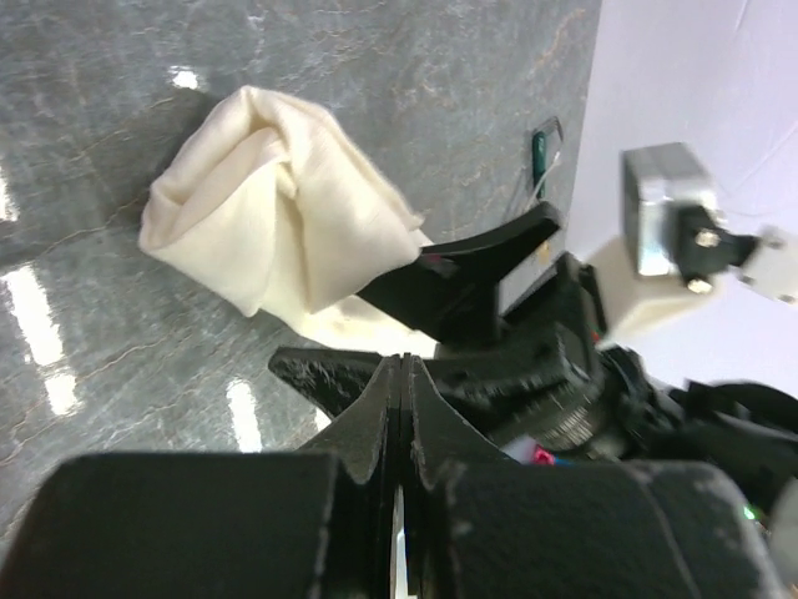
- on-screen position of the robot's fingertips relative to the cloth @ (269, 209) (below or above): Below.
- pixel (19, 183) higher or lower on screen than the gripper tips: Higher.
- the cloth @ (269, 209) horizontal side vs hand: Left.
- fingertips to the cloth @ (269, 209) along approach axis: 0.07 m.
